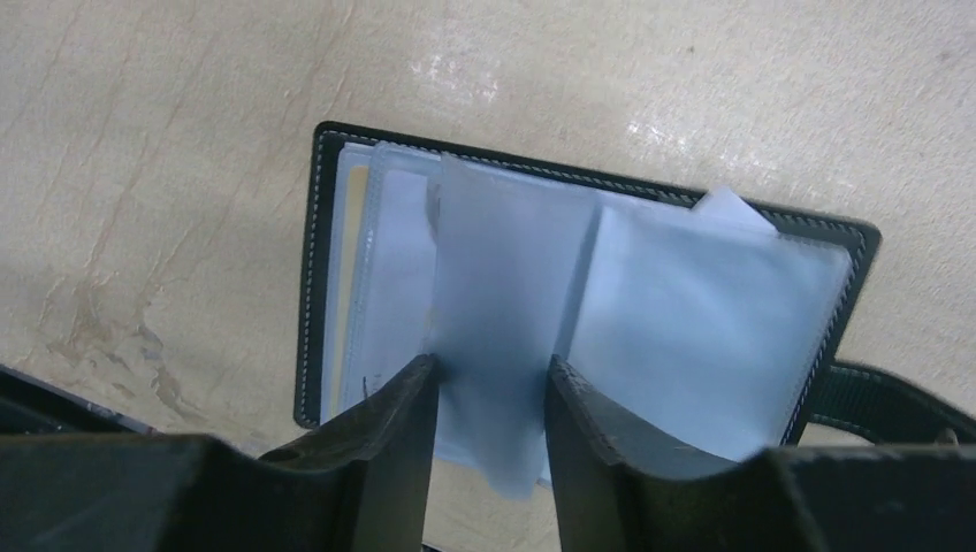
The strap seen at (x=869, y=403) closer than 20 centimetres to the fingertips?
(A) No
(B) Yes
(B) Yes
